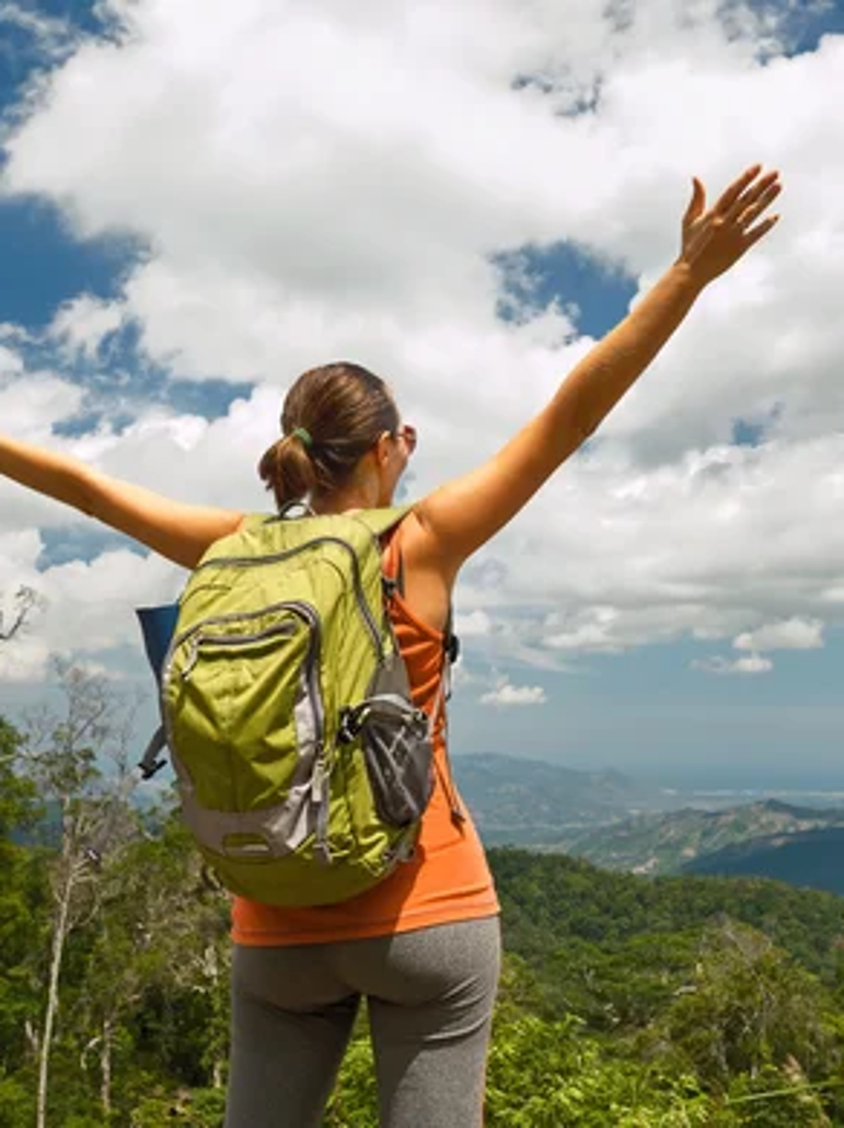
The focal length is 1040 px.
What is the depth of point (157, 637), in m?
1.646
